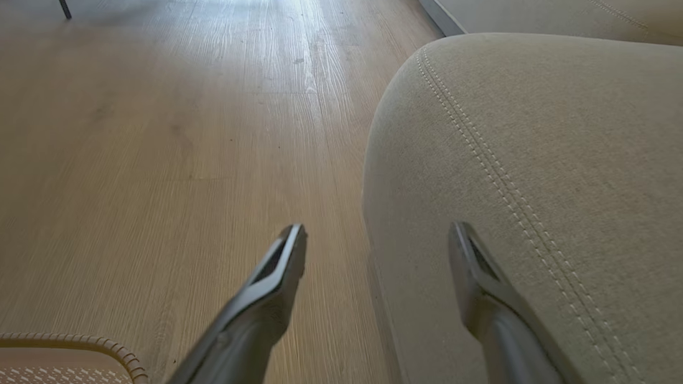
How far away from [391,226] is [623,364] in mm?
219

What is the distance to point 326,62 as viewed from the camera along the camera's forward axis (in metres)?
1.005

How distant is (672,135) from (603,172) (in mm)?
72

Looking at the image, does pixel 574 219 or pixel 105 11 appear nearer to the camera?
pixel 574 219

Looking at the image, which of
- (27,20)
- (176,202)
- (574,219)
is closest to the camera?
(574,219)

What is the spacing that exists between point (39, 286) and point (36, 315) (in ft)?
0.146

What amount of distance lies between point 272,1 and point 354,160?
36.00 inches

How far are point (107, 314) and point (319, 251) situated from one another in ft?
0.947

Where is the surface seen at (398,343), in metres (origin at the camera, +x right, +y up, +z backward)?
(0.054, -0.143, -0.341)

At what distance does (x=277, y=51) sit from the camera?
103.7cm

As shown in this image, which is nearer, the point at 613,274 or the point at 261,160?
the point at 613,274

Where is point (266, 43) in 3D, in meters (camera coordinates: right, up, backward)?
(-0.221, 0.443, -1.066)

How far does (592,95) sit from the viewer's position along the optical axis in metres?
0.238

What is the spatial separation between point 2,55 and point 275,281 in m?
1.259

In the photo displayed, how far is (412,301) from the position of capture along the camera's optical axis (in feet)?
0.971

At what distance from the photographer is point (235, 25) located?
113.9 centimetres

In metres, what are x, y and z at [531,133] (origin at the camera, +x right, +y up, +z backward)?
(0.122, 0.037, -0.217)

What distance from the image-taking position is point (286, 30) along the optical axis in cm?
113.6

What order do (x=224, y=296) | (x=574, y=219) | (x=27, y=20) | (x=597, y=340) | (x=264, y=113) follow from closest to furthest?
(x=597, y=340), (x=574, y=219), (x=224, y=296), (x=264, y=113), (x=27, y=20)

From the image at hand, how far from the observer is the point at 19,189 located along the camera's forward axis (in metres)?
0.633

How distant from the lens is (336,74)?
960 mm

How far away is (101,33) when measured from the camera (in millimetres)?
1052

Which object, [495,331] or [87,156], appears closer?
[495,331]
